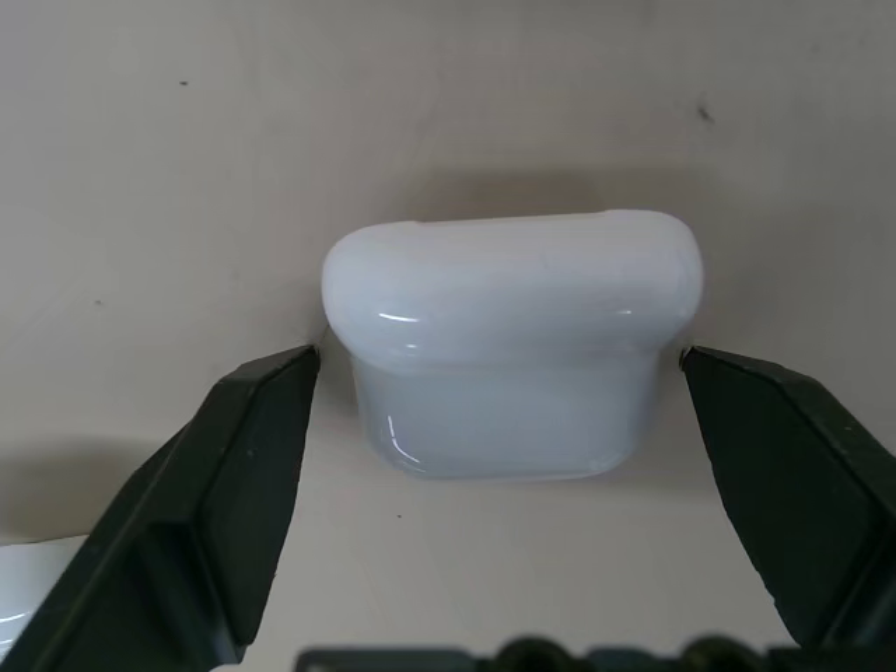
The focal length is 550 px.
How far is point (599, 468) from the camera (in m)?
0.091
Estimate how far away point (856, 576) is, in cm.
6.2
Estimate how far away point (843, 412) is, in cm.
7.0
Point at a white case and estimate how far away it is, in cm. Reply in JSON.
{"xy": [513, 342], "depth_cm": 7.1}
